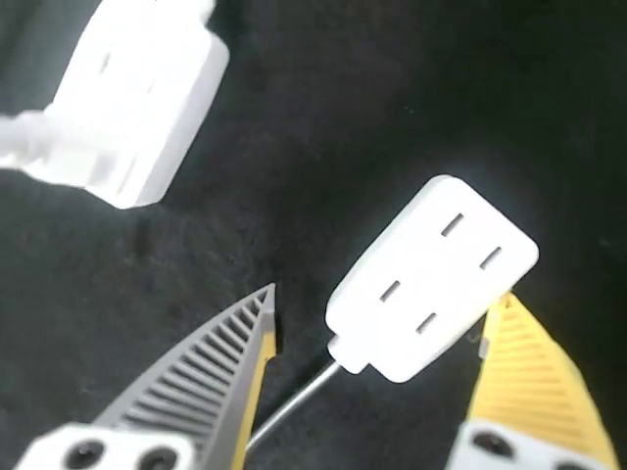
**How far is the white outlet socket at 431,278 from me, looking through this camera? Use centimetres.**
11.1

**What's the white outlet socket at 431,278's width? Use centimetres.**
3.2

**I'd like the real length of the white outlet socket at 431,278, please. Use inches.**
2.2

